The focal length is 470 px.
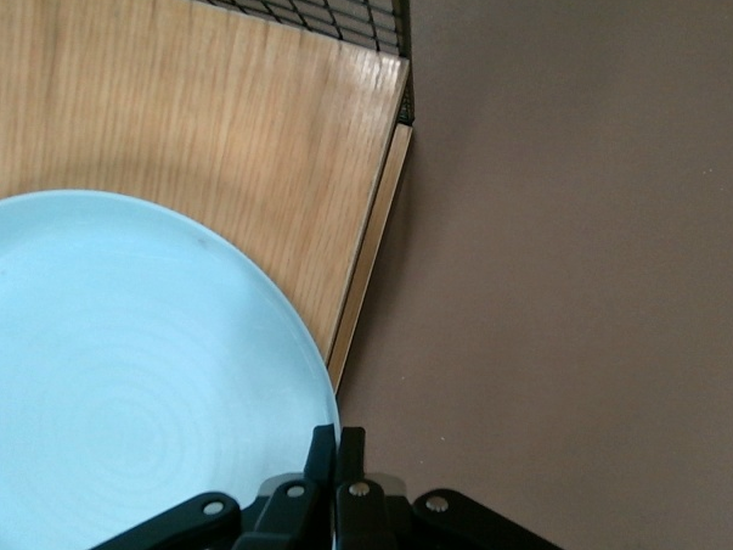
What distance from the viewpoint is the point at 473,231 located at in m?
0.315

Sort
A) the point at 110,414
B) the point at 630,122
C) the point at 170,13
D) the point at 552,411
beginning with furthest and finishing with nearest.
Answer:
the point at 552,411
the point at 630,122
the point at 110,414
the point at 170,13

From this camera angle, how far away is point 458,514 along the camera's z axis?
0.104 m

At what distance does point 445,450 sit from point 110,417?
24.4 cm

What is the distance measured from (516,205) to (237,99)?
0.212m

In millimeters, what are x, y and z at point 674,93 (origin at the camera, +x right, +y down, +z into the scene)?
(190, -112, 287)

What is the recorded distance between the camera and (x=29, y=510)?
0.180m

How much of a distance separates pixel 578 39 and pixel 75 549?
0.365m

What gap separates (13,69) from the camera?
15.1cm

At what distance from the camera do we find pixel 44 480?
17.9cm

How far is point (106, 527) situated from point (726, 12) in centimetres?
41.5

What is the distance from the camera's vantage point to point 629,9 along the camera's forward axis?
281 mm

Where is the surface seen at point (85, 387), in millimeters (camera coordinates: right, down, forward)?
(-103, 41, 172)

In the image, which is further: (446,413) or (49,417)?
(446,413)

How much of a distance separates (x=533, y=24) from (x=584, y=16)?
30mm

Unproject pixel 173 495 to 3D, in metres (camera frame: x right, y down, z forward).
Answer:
(-0.074, 0.084, 0.178)

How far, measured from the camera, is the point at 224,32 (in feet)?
0.479

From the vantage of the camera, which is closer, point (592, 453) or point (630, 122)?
point (630, 122)

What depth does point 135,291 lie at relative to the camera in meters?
0.163

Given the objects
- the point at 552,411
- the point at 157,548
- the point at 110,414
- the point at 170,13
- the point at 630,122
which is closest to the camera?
the point at 157,548

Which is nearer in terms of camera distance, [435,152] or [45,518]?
[45,518]

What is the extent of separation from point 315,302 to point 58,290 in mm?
91

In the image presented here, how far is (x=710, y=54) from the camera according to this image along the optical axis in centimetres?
28.2
